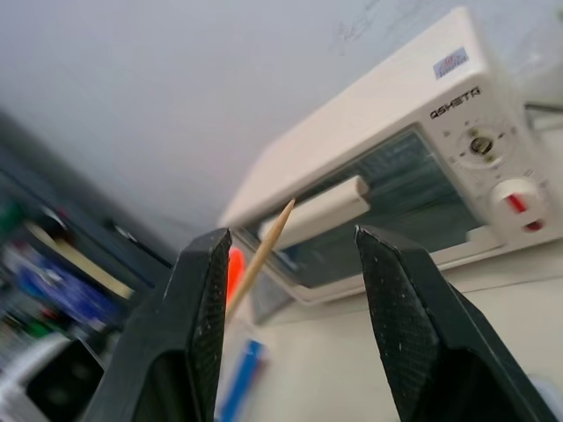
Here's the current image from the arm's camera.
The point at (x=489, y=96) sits 24.6 centimeters from the camera.
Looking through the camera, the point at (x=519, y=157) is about 26.7 centimeters away.
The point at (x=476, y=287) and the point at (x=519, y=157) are 14.7 centimeters apart.
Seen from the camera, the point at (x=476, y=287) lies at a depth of 35.1 centimeters.
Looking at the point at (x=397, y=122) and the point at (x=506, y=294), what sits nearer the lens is the point at (x=397, y=122).
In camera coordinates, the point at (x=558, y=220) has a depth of 28.6 centimeters.
